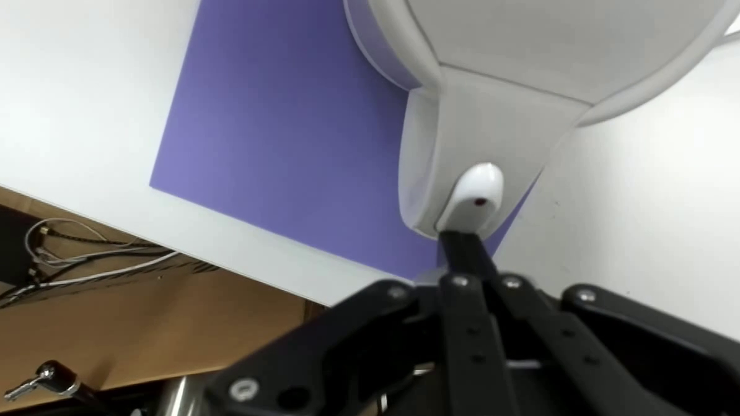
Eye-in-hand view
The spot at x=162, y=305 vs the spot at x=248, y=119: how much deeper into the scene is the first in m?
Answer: Depth difference is 0.516 m.
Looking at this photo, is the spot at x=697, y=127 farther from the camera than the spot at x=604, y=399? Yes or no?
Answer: Yes.
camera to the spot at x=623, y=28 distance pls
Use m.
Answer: 0.128 m.
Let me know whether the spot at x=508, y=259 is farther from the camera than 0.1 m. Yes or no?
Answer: Yes.
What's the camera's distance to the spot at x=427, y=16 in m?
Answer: 0.129 m or so.
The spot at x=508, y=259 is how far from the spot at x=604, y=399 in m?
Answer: Close to 0.292 m.
